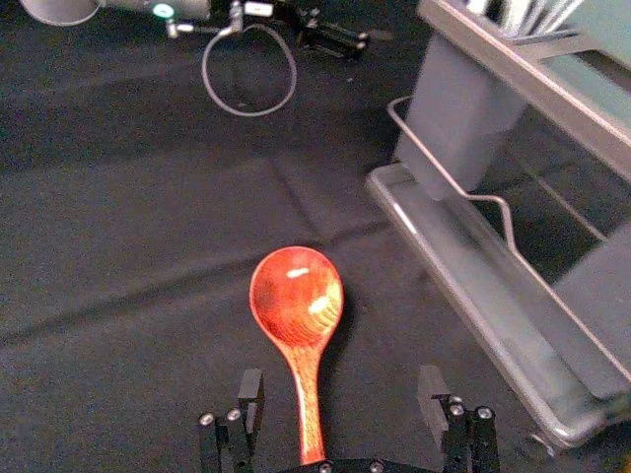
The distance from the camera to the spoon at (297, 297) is 263 mm.
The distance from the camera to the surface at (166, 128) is 362 mm.
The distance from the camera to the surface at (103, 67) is 404 mm.
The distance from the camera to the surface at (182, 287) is 273 mm.
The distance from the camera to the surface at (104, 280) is 270 mm.
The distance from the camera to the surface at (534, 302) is 234 mm.
